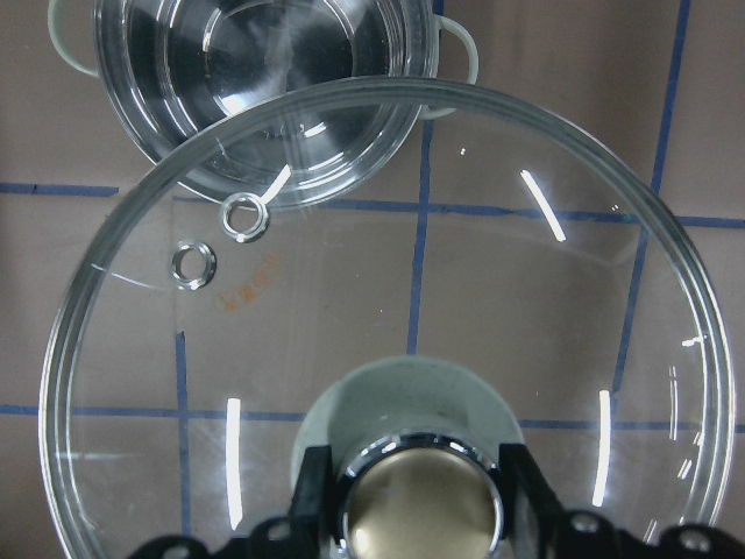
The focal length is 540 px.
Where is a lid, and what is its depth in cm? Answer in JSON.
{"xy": [487, 255], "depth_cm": 55.3}
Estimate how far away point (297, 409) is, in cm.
53.9
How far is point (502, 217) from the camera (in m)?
0.541
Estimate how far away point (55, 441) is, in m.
0.190
